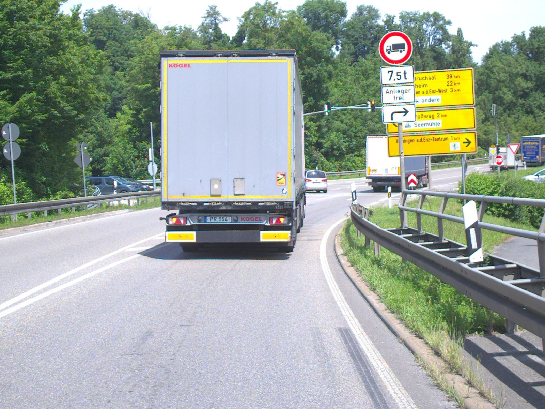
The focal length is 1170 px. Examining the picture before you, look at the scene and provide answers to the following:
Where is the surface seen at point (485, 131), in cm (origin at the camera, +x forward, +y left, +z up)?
(3927, -714, 243)

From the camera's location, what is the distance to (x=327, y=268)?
19888mm

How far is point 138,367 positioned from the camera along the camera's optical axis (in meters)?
9.54

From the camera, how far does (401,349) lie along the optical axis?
10694mm

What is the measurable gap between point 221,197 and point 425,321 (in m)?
10.9

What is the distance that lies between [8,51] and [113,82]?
9174 millimetres

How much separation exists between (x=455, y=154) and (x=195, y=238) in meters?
19.6

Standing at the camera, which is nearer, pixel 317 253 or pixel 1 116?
pixel 317 253

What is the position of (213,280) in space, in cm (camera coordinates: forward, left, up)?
(1768, 90, -114)

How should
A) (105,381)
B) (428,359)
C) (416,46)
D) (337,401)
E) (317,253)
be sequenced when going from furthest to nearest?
(317,253) > (416,46) > (428,359) > (105,381) > (337,401)

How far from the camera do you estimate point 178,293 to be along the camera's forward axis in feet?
51.8

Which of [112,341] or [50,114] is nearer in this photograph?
[112,341]

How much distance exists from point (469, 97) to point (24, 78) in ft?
54.4

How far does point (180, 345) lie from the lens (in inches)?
423

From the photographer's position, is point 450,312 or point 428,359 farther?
point 450,312

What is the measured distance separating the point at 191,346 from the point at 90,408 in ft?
9.37

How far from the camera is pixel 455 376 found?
8.67 metres

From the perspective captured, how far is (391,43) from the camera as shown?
67.7 ft

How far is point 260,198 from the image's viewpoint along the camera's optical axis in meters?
21.6

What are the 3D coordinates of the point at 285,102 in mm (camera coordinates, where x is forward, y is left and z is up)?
(21556, -236, 1870)

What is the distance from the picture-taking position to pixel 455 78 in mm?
39322

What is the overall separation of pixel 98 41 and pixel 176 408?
43706 mm

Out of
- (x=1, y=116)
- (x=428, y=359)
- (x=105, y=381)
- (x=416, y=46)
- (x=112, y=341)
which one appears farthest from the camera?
(x=1, y=116)
